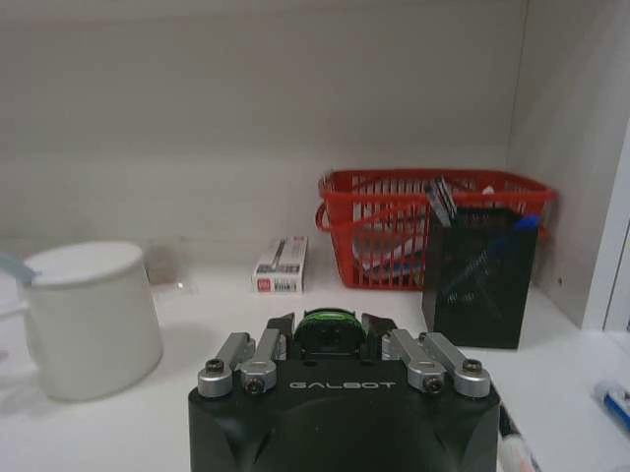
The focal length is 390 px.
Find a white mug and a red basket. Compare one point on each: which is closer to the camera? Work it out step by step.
White mug: at (88, 317), depth ≈ 26.2 cm
Red basket: at (394, 231), depth ≈ 40.2 cm
Depths: 26.2 < 40.2
Closer: white mug
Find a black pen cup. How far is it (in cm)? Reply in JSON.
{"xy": [478, 276], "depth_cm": 30.8}
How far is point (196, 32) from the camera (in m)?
0.529
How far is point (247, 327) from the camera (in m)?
0.371
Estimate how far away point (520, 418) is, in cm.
25.4
